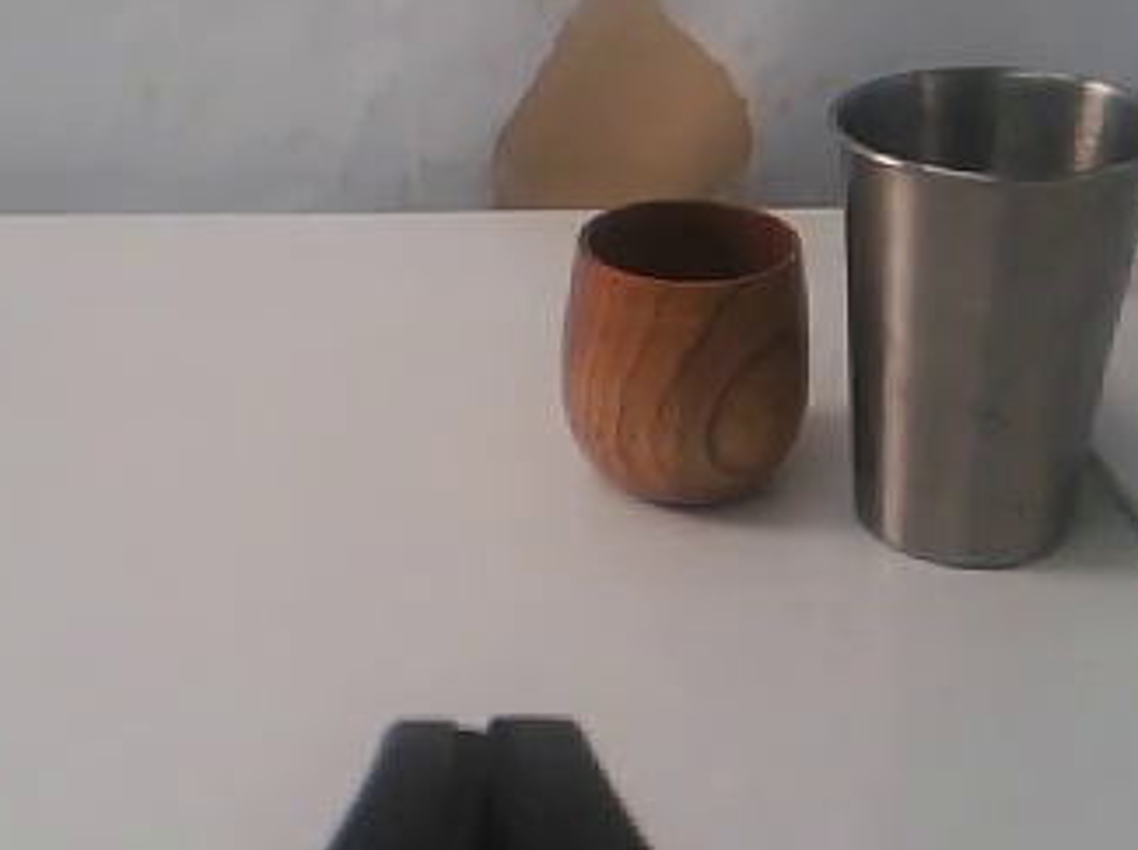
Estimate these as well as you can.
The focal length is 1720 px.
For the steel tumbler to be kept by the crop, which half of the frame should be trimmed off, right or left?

left

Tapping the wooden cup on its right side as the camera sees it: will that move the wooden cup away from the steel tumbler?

yes

